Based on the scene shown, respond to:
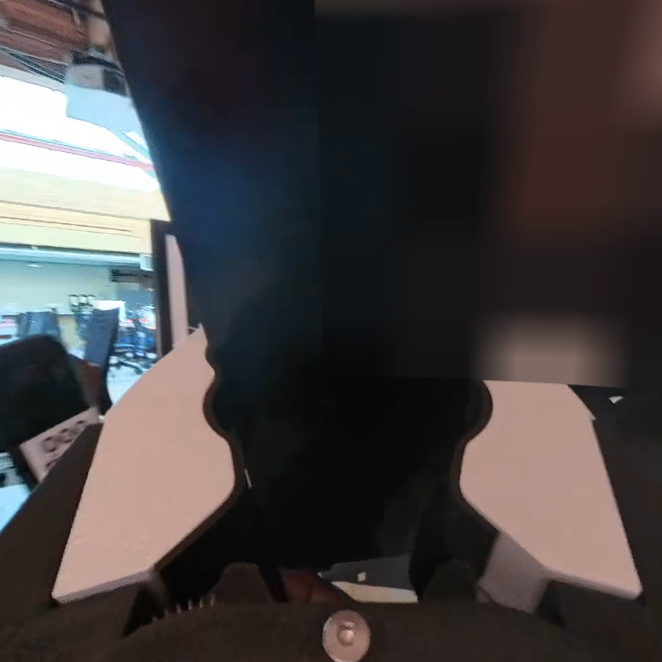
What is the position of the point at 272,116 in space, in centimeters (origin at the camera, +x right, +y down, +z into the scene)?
(-1.0, -3.7, 7.4)

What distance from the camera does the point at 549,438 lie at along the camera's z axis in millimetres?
79

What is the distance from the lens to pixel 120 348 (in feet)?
15.493

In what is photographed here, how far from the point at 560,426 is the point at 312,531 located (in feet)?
0.260

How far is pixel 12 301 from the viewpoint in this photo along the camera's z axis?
4.983m

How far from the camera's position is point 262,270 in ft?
0.288

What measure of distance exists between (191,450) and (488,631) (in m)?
0.059

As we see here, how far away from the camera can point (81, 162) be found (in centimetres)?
527.7

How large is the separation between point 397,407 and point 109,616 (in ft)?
0.245

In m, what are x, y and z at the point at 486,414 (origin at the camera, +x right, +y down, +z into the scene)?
(0.035, 0.019, 0.087)

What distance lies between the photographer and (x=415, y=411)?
0.355 ft

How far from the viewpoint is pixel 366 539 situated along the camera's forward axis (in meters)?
0.124

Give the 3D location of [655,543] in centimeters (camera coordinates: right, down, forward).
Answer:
(5.1, 3.3, 5.9)

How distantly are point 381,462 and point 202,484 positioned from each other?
0.188ft

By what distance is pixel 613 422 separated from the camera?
22.2 cm

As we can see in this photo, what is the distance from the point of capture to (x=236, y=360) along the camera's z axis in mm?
99
